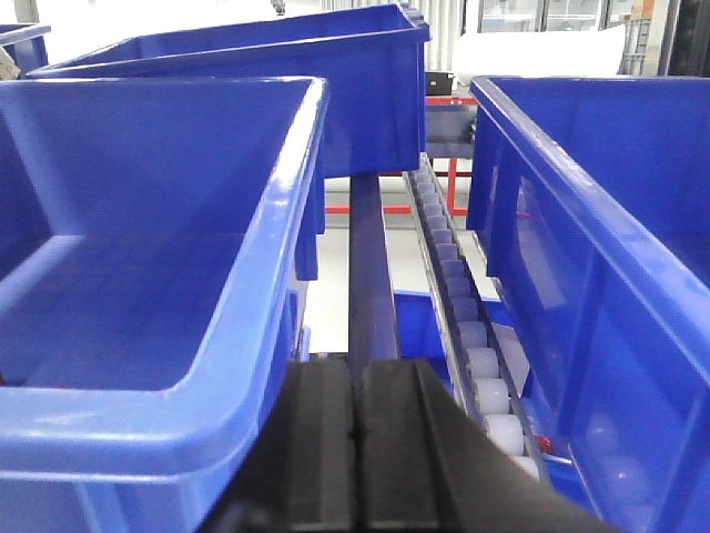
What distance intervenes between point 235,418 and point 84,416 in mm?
34

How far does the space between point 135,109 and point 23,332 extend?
235 millimetres

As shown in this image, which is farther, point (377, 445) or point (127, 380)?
point (127, 380)

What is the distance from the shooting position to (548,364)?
0.365 metres

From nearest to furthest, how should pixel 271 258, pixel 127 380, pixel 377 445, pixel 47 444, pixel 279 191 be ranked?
pixel 377 445
pixel 47 444
pixel 271 258
pixel 279 191
pixel 127 380

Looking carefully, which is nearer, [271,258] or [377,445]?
[377,445]

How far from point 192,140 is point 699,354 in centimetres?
49.6

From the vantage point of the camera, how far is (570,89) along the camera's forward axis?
55.1cm

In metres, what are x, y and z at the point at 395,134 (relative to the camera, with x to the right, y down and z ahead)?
(0.051, -0.142, 0.685)

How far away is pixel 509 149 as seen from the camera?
44.2 cm

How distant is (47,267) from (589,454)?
1.684 ft

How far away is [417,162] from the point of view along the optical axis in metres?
0.709

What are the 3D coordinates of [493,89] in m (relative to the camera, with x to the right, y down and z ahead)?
(0.126, -0.144, 0.499)

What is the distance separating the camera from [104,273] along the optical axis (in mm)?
542

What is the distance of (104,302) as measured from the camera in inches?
19.61

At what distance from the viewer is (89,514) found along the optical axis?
0.137m

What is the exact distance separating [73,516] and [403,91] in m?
0.593

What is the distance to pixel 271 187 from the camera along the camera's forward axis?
0.871 feet

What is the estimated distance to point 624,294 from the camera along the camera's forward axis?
0.256m

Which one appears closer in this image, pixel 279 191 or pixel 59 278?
pixel 279 191

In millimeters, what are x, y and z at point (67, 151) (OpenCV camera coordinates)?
(-297, -100, 570)

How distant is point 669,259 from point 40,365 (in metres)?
0.422

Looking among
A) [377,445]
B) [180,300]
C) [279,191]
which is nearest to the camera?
[377,445]
